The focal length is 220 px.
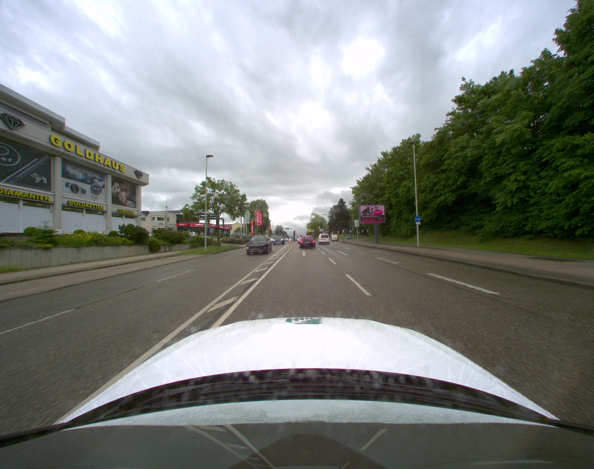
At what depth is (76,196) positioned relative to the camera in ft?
71.6

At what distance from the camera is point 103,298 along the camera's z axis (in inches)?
241

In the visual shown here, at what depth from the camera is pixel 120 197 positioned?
27.2m

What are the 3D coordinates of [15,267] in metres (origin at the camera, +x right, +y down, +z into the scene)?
(-14.27, 1.71, 11.08)

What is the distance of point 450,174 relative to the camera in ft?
65.8

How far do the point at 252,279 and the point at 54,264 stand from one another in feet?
52.5

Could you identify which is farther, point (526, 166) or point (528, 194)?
point (528, 194)

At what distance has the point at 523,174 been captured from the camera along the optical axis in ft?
49.4

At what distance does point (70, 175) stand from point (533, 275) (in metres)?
33.7

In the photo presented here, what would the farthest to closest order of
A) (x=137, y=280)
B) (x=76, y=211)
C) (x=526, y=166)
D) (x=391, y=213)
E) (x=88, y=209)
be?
(x=391, y=213), (x=76, y=211), (x=88, y=209), (x=526, y=166), (x=137, y=280)

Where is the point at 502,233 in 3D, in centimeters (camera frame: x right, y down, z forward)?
(1621, 4, 1786)

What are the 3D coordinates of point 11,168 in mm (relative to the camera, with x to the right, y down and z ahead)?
(-21973, -4846, 16859)

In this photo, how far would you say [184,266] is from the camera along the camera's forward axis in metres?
12.9

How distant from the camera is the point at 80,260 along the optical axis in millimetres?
16287

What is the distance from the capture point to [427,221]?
1058 inches

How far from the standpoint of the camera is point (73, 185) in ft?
70.9

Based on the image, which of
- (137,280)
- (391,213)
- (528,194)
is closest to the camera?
(137,280)

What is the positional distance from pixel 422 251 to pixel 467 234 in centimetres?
909

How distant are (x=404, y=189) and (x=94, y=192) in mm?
35852

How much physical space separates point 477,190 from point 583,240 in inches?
286

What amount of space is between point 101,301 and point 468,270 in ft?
41.0

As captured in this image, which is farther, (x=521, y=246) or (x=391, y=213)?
(x=391, y=213)

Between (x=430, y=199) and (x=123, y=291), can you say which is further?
(x=430, y=199)
